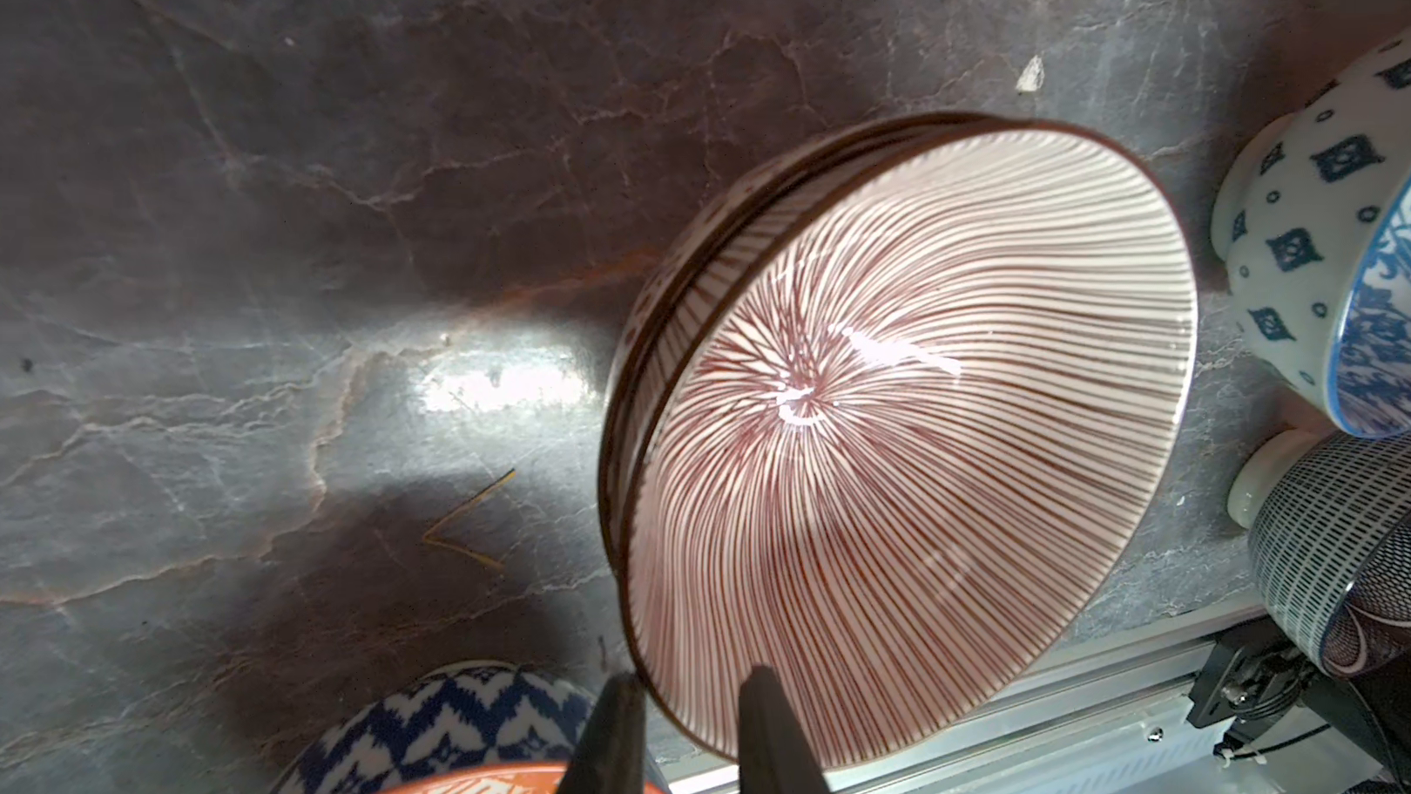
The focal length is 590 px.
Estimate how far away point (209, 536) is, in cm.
13.9
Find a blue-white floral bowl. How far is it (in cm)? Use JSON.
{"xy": [1374, 210], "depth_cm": 13.8}
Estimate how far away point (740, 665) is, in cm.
12.2
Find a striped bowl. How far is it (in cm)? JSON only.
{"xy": [904, 363], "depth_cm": 13.9}
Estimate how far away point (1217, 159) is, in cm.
19.1
